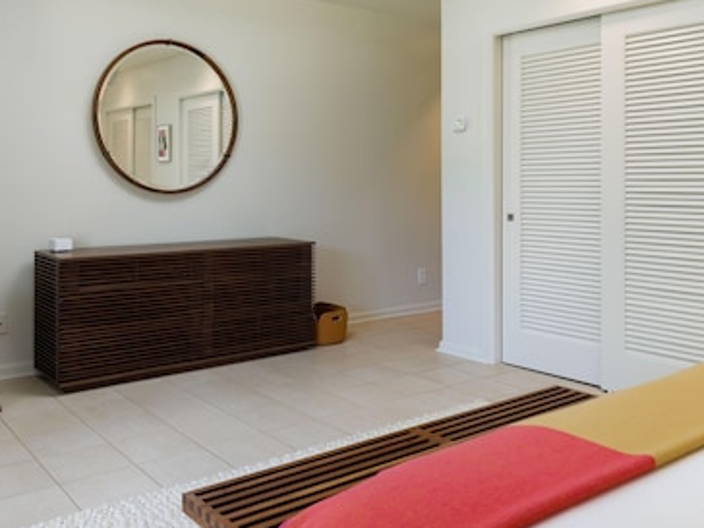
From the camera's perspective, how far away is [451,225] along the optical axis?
15.3 feet

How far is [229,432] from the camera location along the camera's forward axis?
10.5 feet

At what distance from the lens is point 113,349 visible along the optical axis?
3912 mm

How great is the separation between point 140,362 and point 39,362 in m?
0.57

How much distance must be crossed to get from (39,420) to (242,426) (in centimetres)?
96

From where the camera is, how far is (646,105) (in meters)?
3.62

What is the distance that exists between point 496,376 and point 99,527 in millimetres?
2505

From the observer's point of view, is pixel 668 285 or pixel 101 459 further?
pixel 668 285

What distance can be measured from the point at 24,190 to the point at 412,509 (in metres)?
3.51

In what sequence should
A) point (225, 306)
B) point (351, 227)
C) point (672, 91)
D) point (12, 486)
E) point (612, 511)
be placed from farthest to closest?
point (351, 227) → point (225, 306) → point (672, 91) → point (12, 486) → point (612, 511)

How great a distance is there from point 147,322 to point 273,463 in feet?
5.08

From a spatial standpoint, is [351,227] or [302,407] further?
[351,227]

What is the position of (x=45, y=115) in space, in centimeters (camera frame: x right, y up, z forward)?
(-177, 86, 406)

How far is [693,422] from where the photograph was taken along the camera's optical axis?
1626 millimetres

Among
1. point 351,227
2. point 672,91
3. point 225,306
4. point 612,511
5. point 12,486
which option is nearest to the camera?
point 612,511

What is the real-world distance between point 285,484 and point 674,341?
8.07 ft

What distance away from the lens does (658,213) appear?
11.9 feet

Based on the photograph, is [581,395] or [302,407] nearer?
[581,395]

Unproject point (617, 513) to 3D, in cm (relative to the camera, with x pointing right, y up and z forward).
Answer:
(43, -40, 121)

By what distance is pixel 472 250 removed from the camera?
14.9 ft

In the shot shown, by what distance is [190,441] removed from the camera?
3.08 metres

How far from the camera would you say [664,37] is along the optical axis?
3.54 m

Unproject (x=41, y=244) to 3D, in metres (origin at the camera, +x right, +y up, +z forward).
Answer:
(-1.80, 0.11, 4.10)
